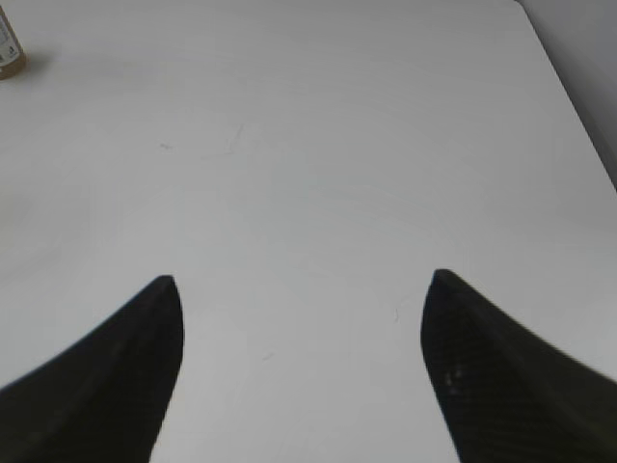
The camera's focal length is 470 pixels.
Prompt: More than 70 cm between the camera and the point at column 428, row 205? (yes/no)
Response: No

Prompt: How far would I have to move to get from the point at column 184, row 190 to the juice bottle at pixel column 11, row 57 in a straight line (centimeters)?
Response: ~24.9 cm

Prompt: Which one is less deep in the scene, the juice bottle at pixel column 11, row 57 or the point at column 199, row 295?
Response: The point at column 199, row 295

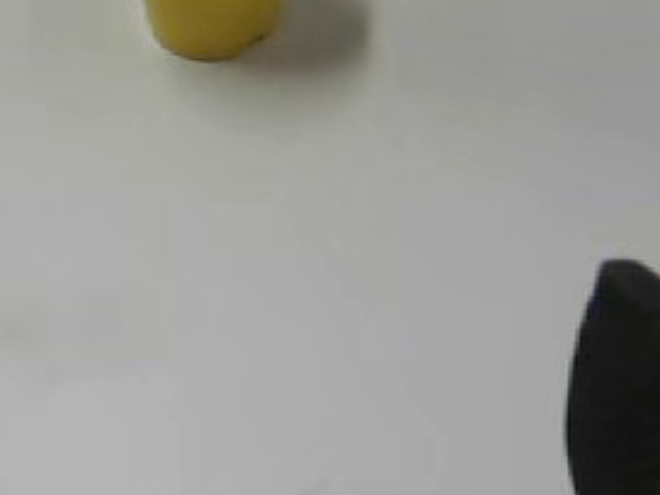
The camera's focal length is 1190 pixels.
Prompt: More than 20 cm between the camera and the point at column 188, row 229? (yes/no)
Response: Yes

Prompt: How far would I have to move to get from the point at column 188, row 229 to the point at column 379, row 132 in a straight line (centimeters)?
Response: ~7.3 cm

